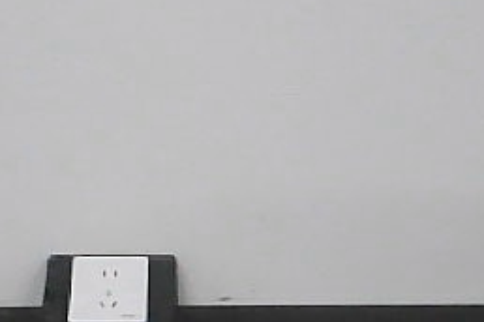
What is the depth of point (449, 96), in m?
0.997
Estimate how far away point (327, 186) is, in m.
1.035
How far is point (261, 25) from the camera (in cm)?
96.0
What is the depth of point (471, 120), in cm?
100.9
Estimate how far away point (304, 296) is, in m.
1.092
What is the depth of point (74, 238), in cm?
105.8
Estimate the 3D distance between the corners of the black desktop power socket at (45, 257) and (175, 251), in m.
0.149
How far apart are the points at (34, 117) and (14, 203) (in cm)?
10.6
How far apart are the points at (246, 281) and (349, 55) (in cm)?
28.8
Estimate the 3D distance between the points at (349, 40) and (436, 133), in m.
0.143
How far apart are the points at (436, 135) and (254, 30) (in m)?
0.231
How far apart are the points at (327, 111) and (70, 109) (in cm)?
27.8
